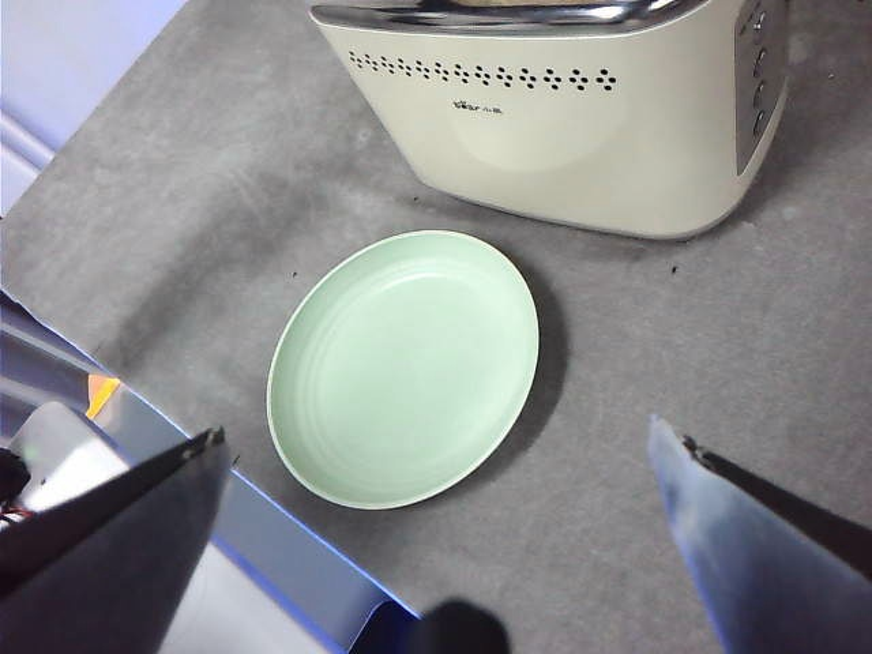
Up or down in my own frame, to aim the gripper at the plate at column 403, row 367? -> Move down.
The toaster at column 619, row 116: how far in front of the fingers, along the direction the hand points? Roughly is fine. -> Approx. 8 in.
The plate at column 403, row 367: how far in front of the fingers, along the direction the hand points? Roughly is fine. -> Approx. 10 in.
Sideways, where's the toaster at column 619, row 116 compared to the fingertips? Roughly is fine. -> Close to 3 in right.
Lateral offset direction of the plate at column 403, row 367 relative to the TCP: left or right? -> Left, no doubt.
